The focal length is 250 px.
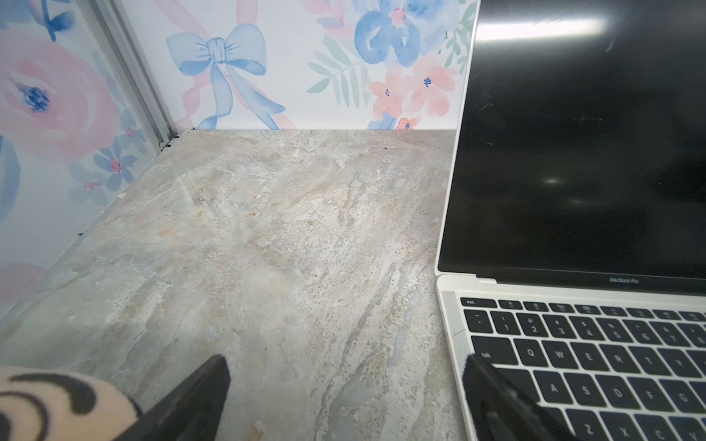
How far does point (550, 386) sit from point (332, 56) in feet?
1.347

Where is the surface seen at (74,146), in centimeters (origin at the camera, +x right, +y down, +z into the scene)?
(-32.3, -8.6, 29.2)

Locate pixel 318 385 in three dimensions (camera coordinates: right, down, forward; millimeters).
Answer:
(-18, 96, 156)

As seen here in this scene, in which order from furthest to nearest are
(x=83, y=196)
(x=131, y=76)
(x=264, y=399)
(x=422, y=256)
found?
(x=131, y=76)
(x=83, y=196)
(x=422, y=256)
(x=264, y=399)

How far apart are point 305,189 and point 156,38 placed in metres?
0.306

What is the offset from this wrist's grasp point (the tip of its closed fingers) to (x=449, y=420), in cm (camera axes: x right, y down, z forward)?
(5.8, 5.5, 4.6)

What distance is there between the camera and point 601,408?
0.144 meters

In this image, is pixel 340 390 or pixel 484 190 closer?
pixel 340 390

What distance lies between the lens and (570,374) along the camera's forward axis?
0.156 metres

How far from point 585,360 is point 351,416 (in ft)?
0.512

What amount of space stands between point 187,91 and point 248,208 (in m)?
0.255

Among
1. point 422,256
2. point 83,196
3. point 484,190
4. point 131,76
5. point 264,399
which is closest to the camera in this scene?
point 264,399

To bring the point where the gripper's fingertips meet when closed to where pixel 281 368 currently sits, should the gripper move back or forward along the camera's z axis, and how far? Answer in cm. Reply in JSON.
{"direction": "forward", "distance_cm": 6.7}

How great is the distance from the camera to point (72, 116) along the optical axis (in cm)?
28.9

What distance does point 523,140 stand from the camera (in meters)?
0.171

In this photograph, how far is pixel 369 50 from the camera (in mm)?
355

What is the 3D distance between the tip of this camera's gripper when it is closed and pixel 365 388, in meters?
0.076

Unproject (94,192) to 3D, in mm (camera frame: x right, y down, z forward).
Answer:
(-321, -38, 312)

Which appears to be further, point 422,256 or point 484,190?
point 422,256

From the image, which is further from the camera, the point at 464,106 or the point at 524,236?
the point at 524,236

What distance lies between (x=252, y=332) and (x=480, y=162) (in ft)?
0.659

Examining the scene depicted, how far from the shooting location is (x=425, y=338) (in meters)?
0.174

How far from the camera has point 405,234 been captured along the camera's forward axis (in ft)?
0.799

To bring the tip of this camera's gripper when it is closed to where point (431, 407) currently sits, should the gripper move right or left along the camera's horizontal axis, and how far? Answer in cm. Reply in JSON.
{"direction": "right", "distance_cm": 5.0}

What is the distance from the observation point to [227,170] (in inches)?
12.76

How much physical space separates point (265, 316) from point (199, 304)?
5.4 centimetres

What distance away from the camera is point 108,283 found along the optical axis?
0.676 ft
